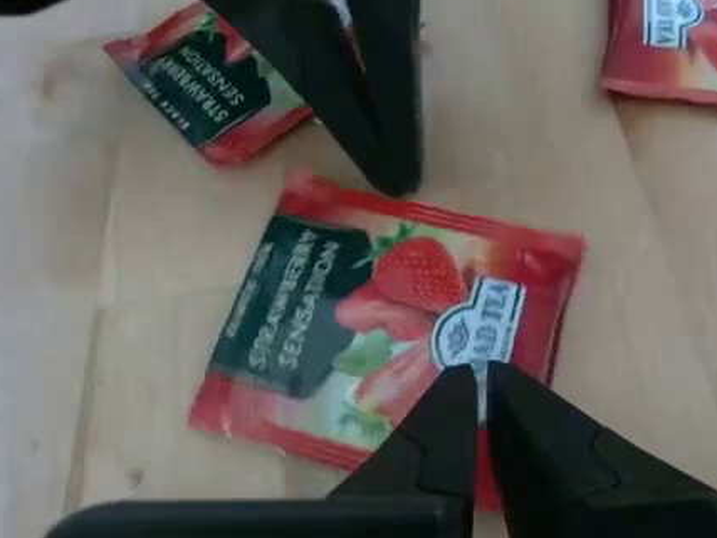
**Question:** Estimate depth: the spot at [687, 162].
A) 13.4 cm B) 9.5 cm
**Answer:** A) 13.4 cm

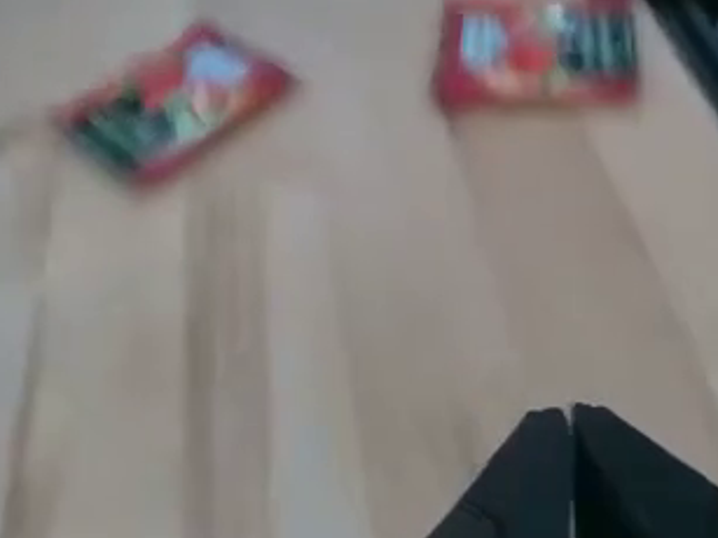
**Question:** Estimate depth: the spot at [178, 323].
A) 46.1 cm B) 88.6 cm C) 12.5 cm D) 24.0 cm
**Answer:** D) 24.0 cm

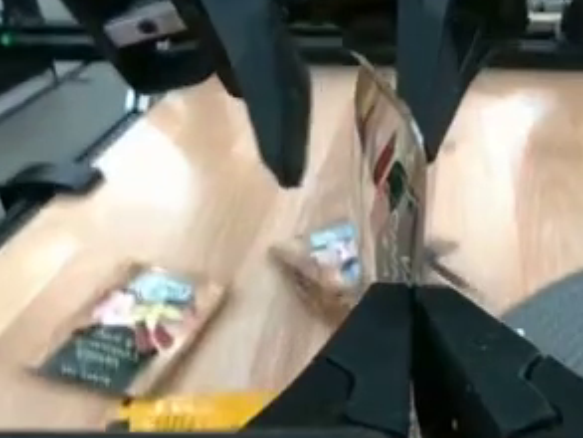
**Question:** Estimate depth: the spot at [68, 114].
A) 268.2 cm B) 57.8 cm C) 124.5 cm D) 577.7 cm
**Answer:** A) 268.2 cm

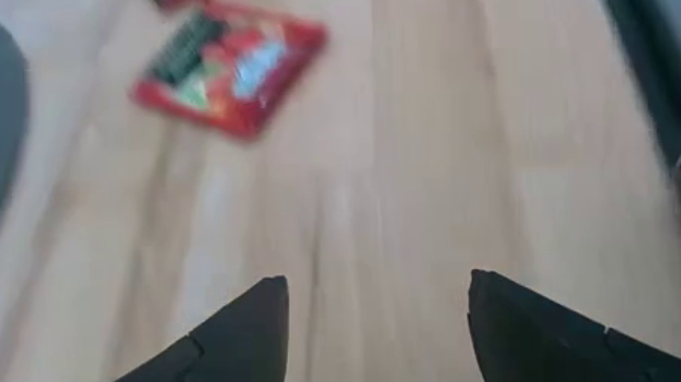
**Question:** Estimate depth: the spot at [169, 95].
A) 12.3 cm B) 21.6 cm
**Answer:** B) 21.6 cm

